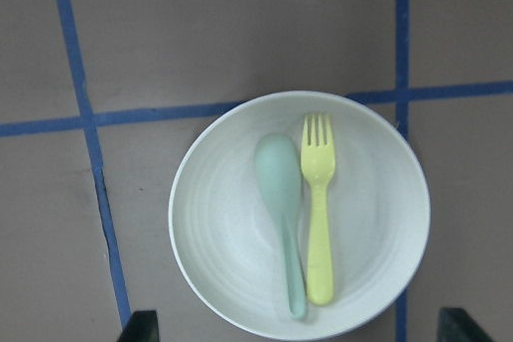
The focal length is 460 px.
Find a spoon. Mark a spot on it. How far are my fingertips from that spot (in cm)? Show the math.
Where the fingertips would meet: pixel (297, 321), depth ~ 15.9 cm
Spoon: pixel (277, 163), depth ~ 34.9 cm
Forward = object depth - fingertip depth = 34.9 - 15.9 = 19.0 cm
Right of the fingertips ~ -0.1 cm
Down from the fingertips ~ -7.3 cm
Distance = sqrt(forward**2 + right**2 + down**2) = sqrt(19.0**2 + (-0.1)**2 + (-7.3)**2) = 20.4 cm
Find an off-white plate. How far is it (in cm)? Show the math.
Position in the image: (226, 248)
Edges: (169, 216), (429, 216)
Size in pixels = 429 - 169 = 260 px
True size ~ 19.5 cm
Distance from the camera = focal length * true size / size in pixels = 460 * 19.5 / 260 = 34.5 cm
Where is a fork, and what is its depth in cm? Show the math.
Position in the image: (317, 150)
Edges: (318, 113), (318, 304)
Size in pixels = 304 - 113 = 191 px
True size ~ 15.5 cm
Distance from the camera = focal length * true size / size in pixels = 460 * 15.5 / 191 = 37.3 cm
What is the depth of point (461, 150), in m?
0.366
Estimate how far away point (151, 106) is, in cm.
35.0
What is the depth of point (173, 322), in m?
0.407
